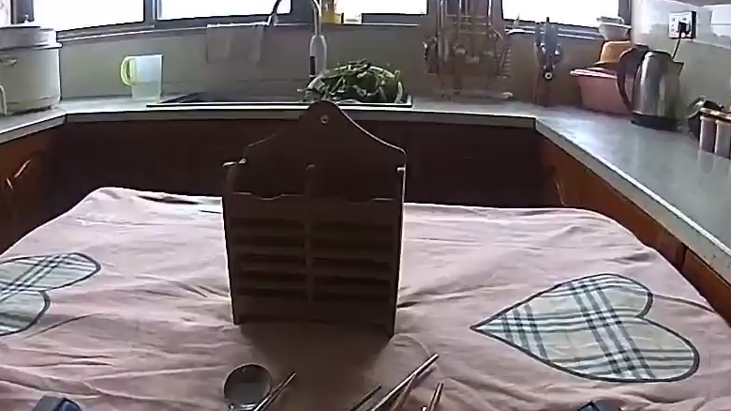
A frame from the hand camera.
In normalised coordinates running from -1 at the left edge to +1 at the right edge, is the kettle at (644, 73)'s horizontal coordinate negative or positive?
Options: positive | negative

positive

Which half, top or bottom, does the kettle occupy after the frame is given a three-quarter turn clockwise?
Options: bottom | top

top

